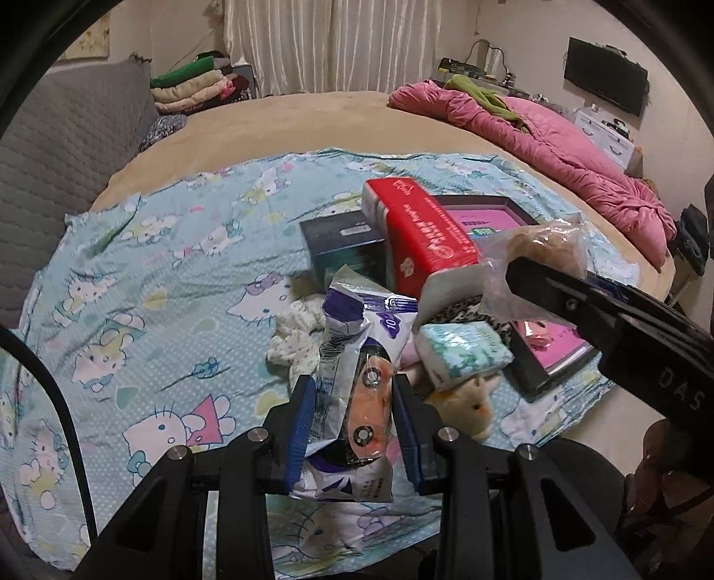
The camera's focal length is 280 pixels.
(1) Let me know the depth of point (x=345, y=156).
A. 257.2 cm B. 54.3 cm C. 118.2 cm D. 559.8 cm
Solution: B
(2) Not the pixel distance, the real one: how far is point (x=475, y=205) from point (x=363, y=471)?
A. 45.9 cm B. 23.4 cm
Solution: A
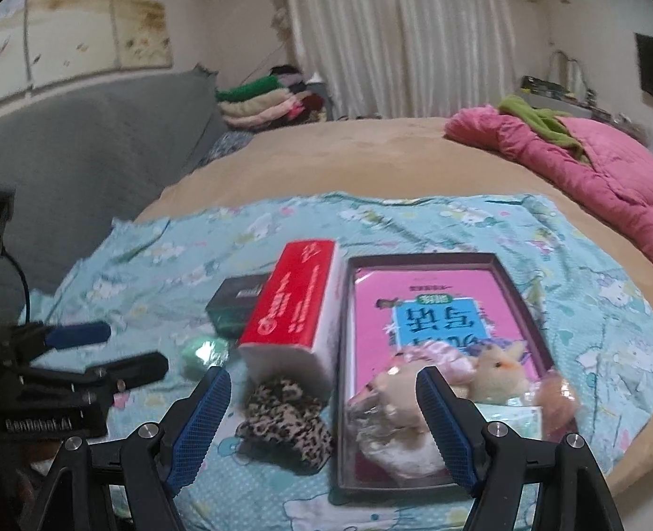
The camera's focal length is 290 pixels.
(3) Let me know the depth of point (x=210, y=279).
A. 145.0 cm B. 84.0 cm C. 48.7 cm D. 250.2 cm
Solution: C
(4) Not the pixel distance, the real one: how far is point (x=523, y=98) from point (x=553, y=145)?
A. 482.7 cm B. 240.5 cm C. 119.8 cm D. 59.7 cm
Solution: B
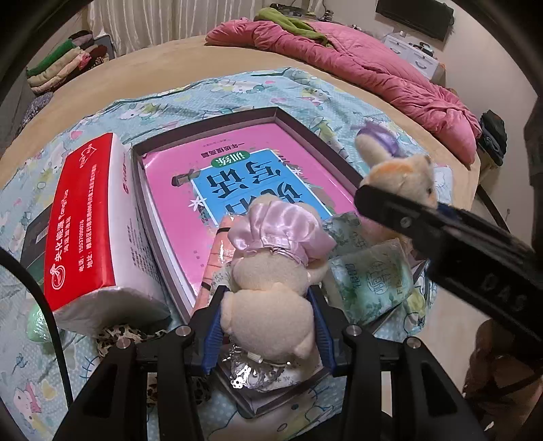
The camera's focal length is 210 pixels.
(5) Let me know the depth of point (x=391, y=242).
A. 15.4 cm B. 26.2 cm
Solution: A
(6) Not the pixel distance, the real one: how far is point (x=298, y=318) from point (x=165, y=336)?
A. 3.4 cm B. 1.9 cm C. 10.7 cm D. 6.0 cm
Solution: D
